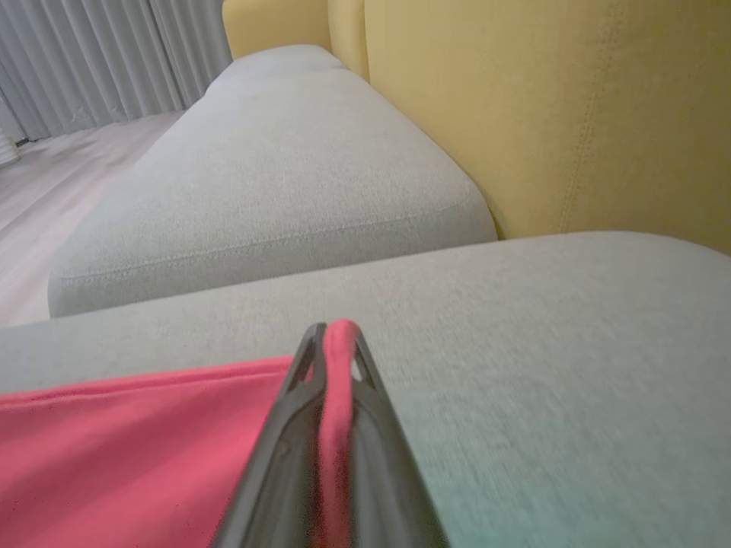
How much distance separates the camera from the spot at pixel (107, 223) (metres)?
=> Roughly 0.439 metres from the viewpoint.
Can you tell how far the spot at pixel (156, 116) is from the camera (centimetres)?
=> Looks like 300.7 centimetres.
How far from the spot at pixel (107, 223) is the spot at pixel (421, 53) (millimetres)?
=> Around 579 millimetres.
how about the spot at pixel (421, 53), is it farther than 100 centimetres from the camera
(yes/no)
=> no
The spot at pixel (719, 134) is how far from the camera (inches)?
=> Somewhere near 13.6 inches.
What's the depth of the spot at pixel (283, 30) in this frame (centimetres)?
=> It's 223.0 centimetres away.
